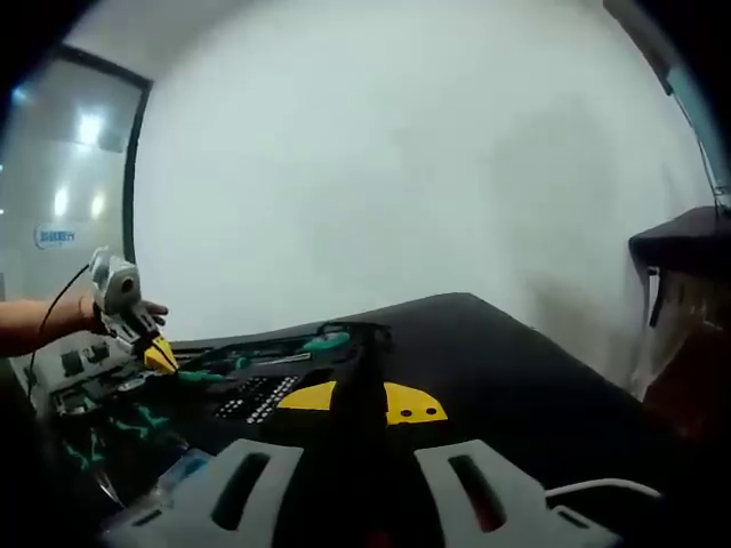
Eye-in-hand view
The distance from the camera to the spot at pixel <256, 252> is 617 mm.
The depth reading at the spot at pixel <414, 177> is 535 mm.
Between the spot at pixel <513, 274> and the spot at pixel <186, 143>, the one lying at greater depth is the spot at pixel <186, 143>.
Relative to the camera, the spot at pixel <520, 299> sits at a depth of 523 mm.
